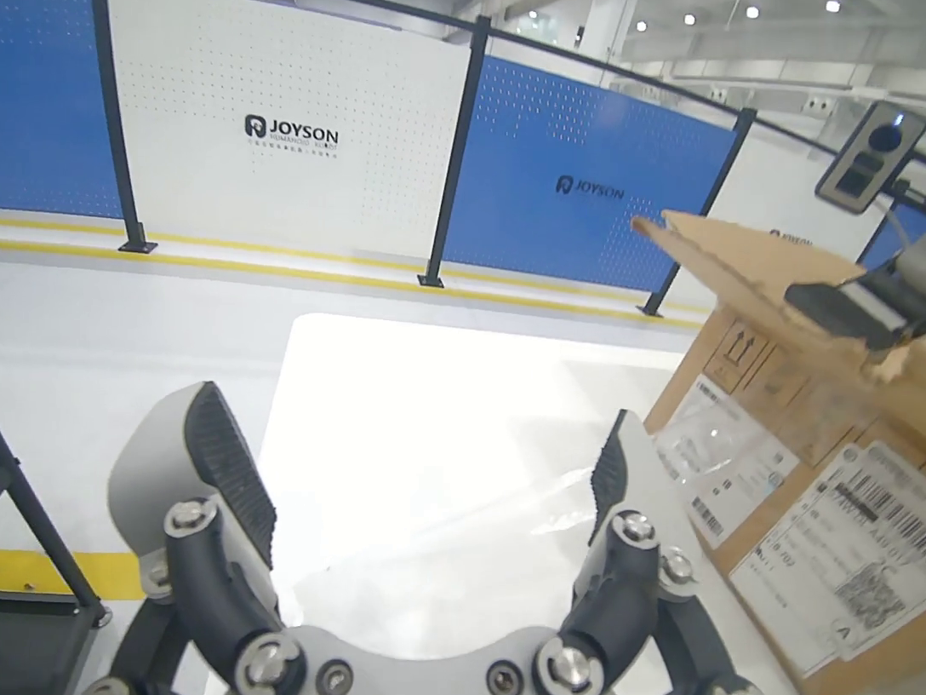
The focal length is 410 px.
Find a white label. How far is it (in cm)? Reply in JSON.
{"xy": [726, 464], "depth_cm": 28.9}
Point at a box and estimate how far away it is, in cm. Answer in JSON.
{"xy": [808, 451], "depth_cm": 23.2}
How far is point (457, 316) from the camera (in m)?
2.04
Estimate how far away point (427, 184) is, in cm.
201.8
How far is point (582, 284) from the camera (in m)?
2.38
